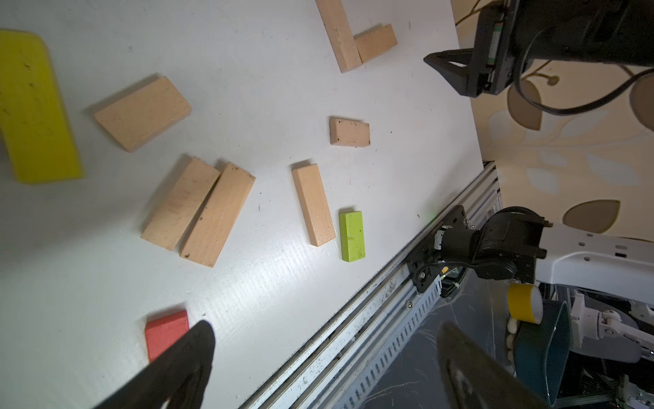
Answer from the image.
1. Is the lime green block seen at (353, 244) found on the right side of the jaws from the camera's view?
Yep.
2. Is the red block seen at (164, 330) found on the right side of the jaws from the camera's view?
Nope.
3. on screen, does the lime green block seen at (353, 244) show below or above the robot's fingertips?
Above.
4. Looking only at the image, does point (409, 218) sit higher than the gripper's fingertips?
Yep.
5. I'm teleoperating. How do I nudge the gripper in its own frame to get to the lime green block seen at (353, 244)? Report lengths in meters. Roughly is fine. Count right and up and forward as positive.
(0.04, -0.09, 0.18)
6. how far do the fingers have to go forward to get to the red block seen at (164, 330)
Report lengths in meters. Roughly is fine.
0.06
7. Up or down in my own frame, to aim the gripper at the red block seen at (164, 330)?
down
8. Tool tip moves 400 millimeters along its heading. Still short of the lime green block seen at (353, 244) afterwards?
Nope.
